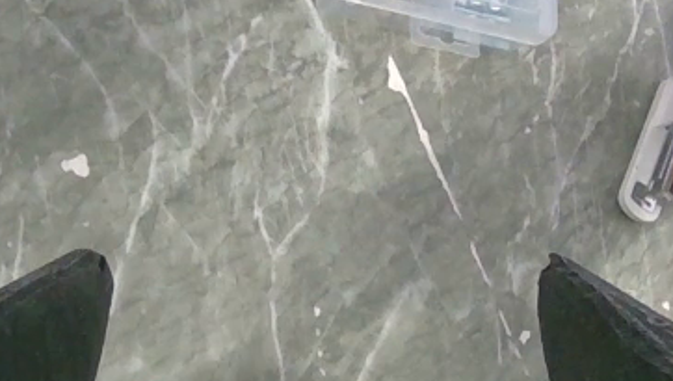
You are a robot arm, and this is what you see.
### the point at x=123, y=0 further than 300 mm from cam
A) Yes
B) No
A

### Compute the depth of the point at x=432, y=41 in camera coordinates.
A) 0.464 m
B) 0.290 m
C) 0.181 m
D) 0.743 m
A

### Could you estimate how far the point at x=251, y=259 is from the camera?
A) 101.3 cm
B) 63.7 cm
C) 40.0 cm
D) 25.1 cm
C

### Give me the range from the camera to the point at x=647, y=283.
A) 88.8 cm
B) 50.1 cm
B

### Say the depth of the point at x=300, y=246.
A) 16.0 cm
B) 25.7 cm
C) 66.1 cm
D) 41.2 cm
D

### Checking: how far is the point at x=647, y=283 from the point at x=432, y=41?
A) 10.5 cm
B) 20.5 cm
B

